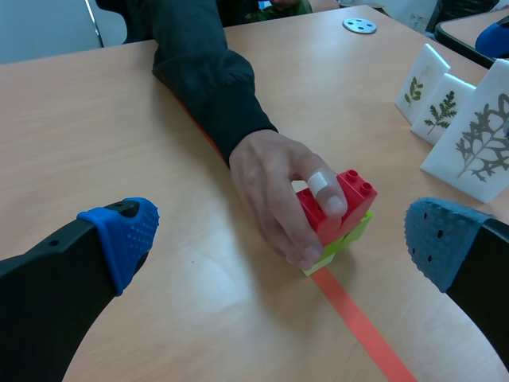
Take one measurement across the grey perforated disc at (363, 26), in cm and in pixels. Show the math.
Physical span ~ 7.3 cm
Endpoints: (343, 23), (376, 28)
Span in pixels = sqrt((376 - 343)**2 + (28 - 23)**2) = 33 px
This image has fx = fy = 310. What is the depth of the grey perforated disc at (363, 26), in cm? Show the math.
Distance = focal length * physical span / span in pixels = 310 * 7.3 / 33 = 68.6 cm
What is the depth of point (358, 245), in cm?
32.1
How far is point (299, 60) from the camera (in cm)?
54.0
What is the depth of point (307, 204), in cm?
23.9
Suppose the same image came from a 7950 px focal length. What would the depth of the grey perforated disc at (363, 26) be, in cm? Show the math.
Distance = focal length * physical span / span in pixels = 7950 * 7.3 / 33 = 1758.6 cm
